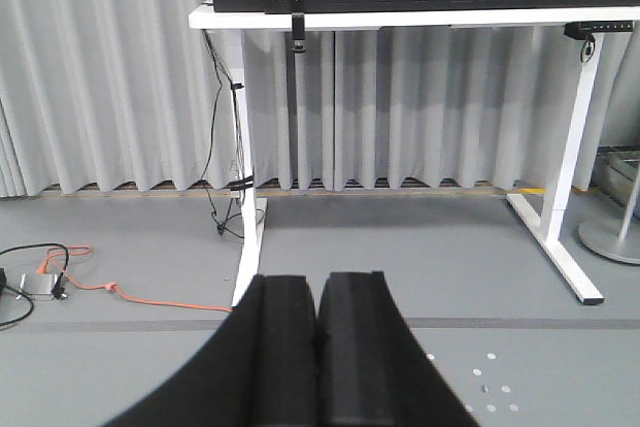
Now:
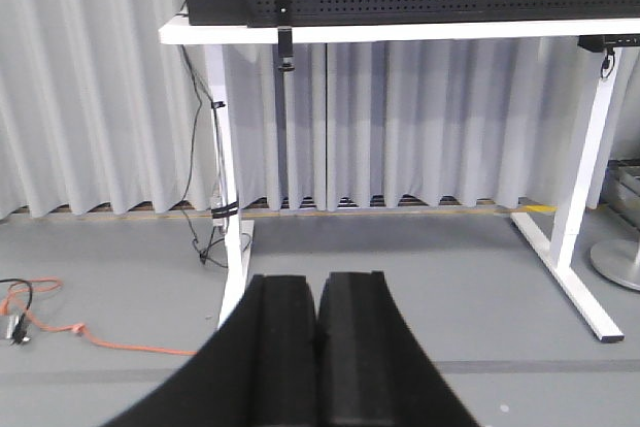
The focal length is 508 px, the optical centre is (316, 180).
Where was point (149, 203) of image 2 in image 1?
[171, 182]
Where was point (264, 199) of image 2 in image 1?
[276, 180]
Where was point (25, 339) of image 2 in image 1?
[63, 295]
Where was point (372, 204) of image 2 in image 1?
[377, 185]
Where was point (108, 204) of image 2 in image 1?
[133, 183]
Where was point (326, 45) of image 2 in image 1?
[334, 34]
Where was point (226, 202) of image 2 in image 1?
[243, 176]
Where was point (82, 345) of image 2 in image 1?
[115, 300]
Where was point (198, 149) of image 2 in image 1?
[216, 132]
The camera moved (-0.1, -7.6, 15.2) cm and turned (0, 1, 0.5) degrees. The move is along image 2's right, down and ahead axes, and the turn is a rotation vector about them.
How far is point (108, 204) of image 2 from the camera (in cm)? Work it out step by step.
In image 1: (133, 183)
Lens distortion: small
Corrected for the turn = (133, 183) rotated by (0, -1, -0.5) degrees = (123, 185)
Disparity in y = 185 - 204 = -19 px
Pixels from centre = 185 - 180 = 5 px
Depth = (focal length · move down - pixels from centre · move ahead) / disparity = (508 · (-7.6) - 5 · 15.2) / (-19) = (-3860.8 - 76) / (-19) = -3936.8 / (-19) = 207.2 cm
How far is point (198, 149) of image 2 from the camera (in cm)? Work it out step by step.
In image 1: (216, 132)
Lens distortion: small
Corrected for the turn = (216, 132) rotated by (0, -1, -0.5) degrees = (206, 133)
Disparity in y = 133 - 149 = -16 px
Pixels from centre = 133 - 180 = -47 px
Depth = (focal length · move down - pixels from centre · move ahead) / disparity = (508 · (-7.6) - (-47) · 15.2) / (-16) = (-3860.8 - (-714.4)) / (-16) = -3146.4 / (-16) = 196.7 cm
